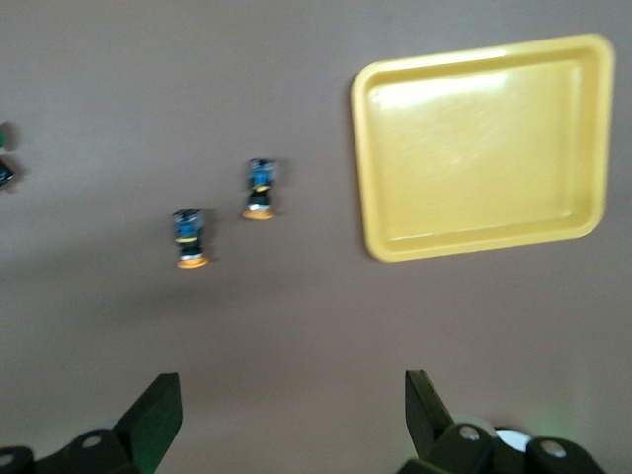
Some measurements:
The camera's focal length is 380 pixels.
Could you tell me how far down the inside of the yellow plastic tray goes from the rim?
2.8 centimeters.
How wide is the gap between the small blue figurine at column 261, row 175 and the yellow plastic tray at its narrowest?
11.0 centimeters.
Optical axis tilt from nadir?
15°.
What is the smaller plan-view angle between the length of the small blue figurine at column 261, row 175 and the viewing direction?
6°.
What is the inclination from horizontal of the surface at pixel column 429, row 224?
1°.
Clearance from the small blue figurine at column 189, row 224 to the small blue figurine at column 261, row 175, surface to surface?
5.7 centimeters.
